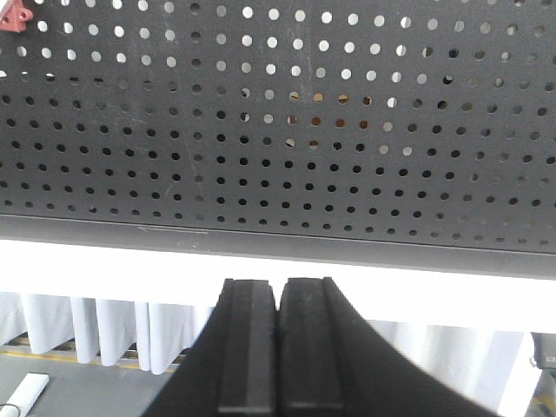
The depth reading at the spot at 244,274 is 326 mm.
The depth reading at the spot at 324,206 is 315 mm.
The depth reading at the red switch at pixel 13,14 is 258 mm.
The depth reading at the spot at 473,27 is 258 mm.
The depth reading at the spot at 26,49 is 275 mm.
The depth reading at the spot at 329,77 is 275 mm.
